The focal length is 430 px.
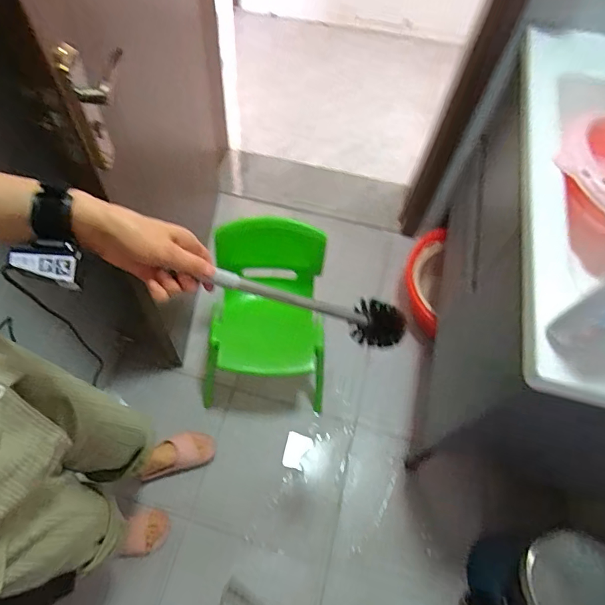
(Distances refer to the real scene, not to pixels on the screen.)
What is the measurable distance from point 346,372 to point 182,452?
0.567 m

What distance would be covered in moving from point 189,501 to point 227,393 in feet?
1.101

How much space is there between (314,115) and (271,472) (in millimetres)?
1622

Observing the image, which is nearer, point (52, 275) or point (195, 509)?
point (52, 275)

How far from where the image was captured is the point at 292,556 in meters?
1.176

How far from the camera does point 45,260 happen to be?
0.383 meters

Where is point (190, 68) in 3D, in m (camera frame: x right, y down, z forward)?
(-0.307, -0.637, 1.154)

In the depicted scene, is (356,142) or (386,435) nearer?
(386,435)

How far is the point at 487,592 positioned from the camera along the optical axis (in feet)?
3.578

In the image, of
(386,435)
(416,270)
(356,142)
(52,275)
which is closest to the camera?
(52,275)

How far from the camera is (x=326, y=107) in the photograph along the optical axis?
82.22 inches

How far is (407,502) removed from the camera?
126.2 cm

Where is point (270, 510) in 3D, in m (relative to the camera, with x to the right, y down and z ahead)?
(-0.094, 0.602, 1.235)

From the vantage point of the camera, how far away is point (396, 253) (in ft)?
5.335

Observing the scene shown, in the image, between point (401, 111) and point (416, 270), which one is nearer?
point (416, 270)

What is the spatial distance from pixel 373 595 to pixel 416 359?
0.654m

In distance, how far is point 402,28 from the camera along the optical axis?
7.247 feet

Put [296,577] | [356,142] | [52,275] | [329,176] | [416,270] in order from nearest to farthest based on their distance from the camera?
[52,275] < [296,577] < [416,270] < [329,176] < [356,142]

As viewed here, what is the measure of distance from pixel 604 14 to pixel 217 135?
51.03 inches

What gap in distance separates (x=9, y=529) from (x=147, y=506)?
32.03 inches

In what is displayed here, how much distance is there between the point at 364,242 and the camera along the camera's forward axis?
5.474 ft

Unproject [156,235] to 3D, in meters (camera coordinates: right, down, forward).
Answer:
(-0.145, -0.067, 0.418)

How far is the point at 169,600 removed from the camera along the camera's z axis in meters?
1.155
